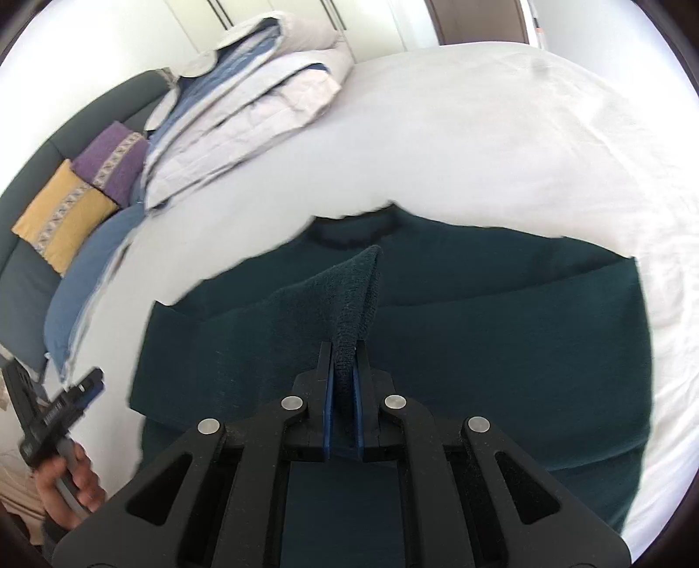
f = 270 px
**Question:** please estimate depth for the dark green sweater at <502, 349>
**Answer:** 16.8 centimeters.

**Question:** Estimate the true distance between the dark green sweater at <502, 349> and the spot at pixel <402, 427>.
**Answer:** 14.0 centimeters.

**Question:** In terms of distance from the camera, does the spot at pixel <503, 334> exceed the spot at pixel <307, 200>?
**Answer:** No.

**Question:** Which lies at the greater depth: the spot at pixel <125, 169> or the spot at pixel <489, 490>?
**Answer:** The spot at pixel <125, 169>.

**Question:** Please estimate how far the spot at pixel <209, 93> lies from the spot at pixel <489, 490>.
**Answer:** 83.8 centimeters.

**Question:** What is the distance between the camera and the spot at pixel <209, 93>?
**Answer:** 52.5 centimeters.

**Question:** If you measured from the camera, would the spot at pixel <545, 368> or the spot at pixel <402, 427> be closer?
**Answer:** The spot at pixel <402, 427>.

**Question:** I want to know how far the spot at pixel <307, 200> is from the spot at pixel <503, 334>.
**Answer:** 30.8 centimeters.

